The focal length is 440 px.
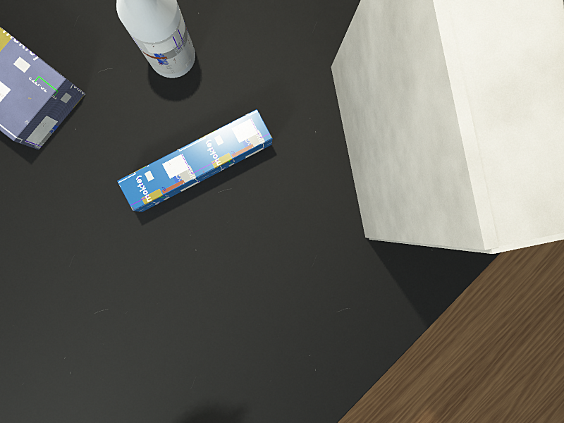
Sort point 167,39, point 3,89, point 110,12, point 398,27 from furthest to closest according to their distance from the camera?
point 110,12, point 3,89, point 167,39, point 398,27

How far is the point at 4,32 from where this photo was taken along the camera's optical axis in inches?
20.53

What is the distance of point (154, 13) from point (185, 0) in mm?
178

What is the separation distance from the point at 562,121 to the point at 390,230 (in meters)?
0.22

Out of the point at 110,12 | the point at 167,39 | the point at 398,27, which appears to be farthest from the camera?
the point at 110,12

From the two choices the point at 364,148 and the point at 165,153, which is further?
the point at 165,153

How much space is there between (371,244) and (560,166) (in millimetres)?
326

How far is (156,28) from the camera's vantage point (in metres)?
0.45

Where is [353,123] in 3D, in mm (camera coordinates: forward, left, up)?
(540, -88, 108)

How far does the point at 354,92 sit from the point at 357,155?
80 millimetres

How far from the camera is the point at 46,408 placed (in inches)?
22.32

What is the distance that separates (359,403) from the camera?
1.32m

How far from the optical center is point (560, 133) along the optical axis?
0.932 feet

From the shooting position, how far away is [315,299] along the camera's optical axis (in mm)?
589

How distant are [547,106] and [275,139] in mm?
359

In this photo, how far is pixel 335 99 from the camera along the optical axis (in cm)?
60.0

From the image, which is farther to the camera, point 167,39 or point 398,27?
point 167,39

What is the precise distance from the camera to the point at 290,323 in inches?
23.07

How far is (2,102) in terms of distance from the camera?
51.8cm

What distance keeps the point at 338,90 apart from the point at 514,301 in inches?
43.05

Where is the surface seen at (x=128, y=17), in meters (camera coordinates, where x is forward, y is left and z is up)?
(0.443, 0.154, 0.195)

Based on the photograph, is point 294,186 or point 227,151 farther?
point 294,186

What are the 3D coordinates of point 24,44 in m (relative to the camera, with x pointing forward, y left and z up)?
(0.581, 0.340, 0.221)
